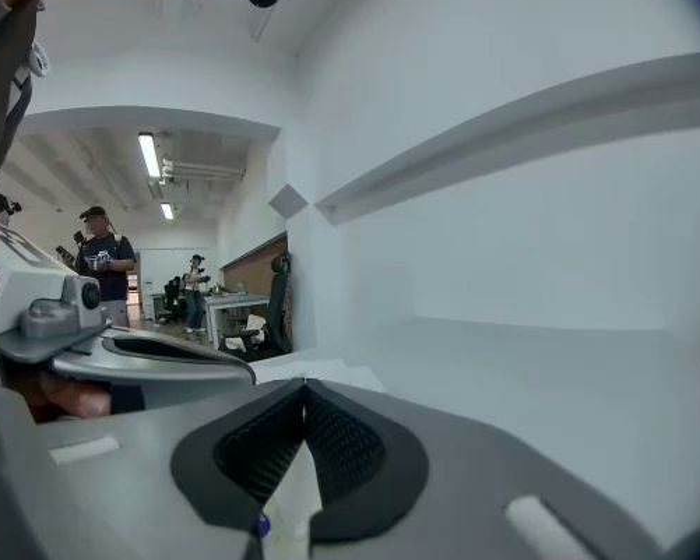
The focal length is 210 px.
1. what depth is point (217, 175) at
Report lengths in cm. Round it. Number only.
286
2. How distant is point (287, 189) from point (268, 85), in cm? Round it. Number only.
99
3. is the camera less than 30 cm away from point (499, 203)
nope
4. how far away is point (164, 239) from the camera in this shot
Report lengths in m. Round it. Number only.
4.15
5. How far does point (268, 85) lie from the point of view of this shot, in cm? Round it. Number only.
127
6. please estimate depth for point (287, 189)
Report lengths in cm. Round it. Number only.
132
